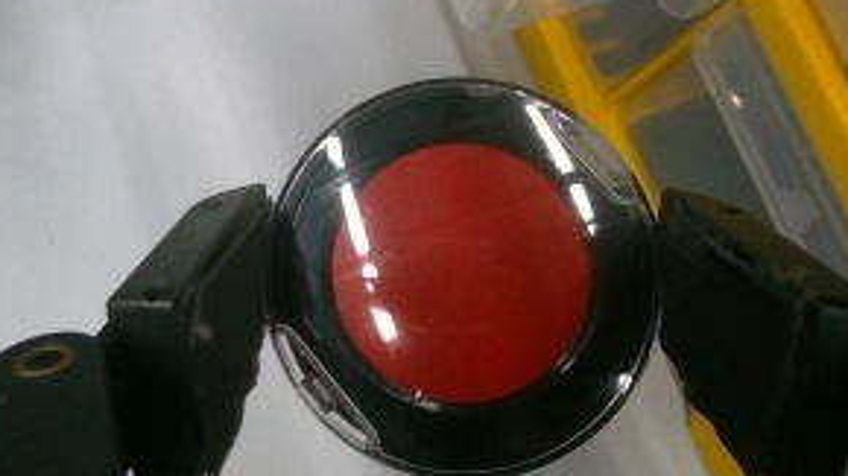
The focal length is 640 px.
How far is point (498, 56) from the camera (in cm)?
28.2
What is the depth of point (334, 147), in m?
0.086
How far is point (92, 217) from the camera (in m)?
0.239
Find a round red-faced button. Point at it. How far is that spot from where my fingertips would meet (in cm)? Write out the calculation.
Where the fingertips would meet: pixel (447, 234), depth ~ 11.2 cm
Round red-faced button: pixel (466, 278), depth ~ 8.2 cm
Forward = object depth - fingertip depth = 8.2 - 11.2 = -3.0 cm
Right of the fingertips ~ 0.0 cm
Down from the fingertips ~ 0.4 cm
Total distance = sqrt(forward**2 + right**2 + down**2) = sqrt((-3.0)**2 + 0.0**2 + 0.4**2) = 3.0 cm
